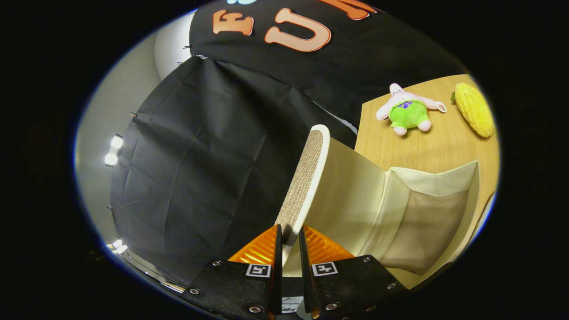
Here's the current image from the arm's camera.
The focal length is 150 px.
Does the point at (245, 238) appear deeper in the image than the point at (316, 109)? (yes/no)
no
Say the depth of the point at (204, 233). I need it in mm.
640 millimeters
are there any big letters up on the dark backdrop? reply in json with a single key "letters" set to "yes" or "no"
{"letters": "yes"}
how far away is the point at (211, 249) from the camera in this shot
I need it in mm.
633 millimeters
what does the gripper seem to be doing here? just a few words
handling a cream fabric storage box
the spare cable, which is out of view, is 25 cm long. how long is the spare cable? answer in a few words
25 cm long
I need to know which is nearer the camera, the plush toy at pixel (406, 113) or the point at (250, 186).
the plush toy at pixel (406, 113)
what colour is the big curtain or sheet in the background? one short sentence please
the sheet in the background is black.
